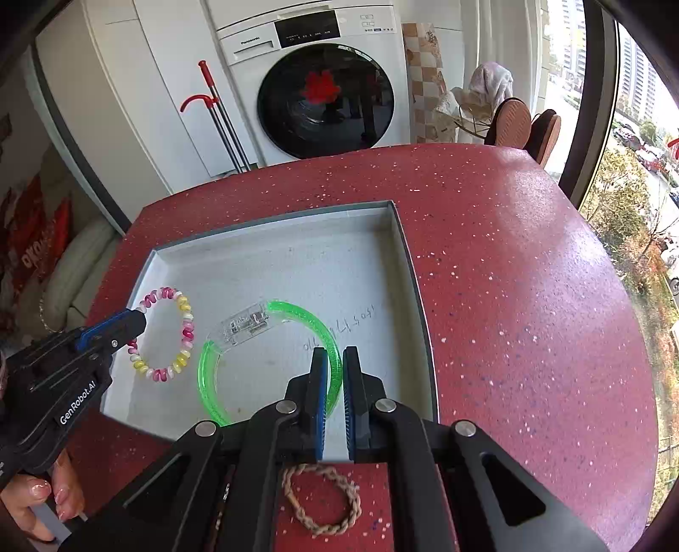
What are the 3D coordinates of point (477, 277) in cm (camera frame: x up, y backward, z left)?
(1.1, -20.9, -13.1)

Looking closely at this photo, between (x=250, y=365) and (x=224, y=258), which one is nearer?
(x=250, y=365)

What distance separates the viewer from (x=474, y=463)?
4.7cm

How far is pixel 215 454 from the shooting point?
5.4 centimetres

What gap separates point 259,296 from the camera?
236 mm

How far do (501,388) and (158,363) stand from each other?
0.31 meters

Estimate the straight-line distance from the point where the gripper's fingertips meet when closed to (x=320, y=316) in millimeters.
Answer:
85

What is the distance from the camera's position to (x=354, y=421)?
0.07 metres

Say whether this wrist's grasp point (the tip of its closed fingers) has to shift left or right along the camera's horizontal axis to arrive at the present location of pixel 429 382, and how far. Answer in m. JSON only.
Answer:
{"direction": "right", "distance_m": 0.058}

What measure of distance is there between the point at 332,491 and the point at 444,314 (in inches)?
6.25

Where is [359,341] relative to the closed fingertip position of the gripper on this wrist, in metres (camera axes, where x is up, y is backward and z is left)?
(-0.002, -0.065, -0.019)

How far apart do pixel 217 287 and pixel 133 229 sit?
0.33 meters

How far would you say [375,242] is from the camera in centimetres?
24.7

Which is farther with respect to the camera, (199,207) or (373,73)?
(373,73)

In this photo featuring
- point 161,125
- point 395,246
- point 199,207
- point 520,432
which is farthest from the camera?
point 161,125

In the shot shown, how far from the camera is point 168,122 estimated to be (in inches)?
26.08

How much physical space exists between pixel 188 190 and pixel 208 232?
23.6 centimetres

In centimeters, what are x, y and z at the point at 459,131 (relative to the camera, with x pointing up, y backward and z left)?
(47.3, -60.8, -38.1)

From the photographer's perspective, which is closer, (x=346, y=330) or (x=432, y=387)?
(x=432, y=387)

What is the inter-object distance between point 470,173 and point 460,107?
50.4 centimetres

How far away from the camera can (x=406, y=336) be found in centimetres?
18.6

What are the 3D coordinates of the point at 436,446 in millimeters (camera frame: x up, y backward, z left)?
(-44, -60, -29)

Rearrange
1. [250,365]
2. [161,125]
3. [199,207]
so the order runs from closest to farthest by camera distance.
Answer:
[250,365]
[199,207]
[161,125]

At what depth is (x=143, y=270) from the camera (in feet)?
0.83

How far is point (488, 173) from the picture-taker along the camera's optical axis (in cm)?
29.1

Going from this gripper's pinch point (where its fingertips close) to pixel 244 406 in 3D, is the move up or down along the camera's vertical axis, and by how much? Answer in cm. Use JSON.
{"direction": "down", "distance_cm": 5.3}

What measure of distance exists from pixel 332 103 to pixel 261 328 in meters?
0.92
